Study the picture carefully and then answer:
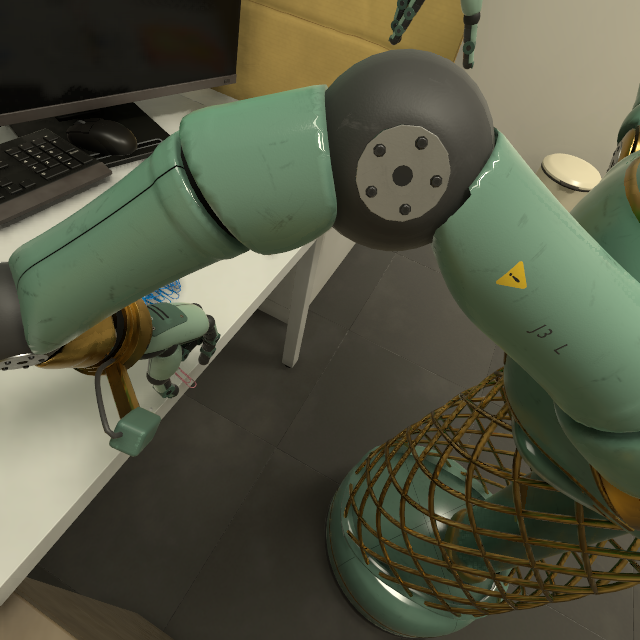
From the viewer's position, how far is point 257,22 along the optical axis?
2.346 ft

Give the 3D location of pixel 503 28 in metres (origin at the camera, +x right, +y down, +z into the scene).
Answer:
(0.761, -1.208, 1.702)

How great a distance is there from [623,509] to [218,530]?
990 mm

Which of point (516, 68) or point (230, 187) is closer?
point (230, 187)

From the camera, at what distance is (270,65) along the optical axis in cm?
75.5

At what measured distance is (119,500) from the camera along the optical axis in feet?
3.358

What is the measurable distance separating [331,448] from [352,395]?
0.626ft

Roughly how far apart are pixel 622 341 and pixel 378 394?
1187mm

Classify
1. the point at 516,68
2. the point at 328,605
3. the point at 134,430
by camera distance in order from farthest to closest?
the point at 516,68 > the point at 328,605 > the point at 134,430

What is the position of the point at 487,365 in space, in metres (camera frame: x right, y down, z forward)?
(0.599, 0.163, 1.469)

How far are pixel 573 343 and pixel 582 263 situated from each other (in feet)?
0.106

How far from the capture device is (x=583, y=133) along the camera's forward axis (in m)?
1.814

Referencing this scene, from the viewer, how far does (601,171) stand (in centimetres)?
187.7

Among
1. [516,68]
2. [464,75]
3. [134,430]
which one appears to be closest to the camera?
[464,75]

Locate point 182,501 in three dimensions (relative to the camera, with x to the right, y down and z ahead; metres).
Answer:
(-0.350, 0.461, 1.044)

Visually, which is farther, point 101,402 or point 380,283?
point 380,283

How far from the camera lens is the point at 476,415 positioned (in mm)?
572

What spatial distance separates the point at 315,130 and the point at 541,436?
39.8 cm

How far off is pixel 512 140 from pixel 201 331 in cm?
209.1

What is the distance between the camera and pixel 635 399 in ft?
0.570

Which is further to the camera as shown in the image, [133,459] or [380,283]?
[380,283]

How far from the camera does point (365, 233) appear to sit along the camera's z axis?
15.3 cm

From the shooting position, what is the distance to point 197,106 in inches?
31.11
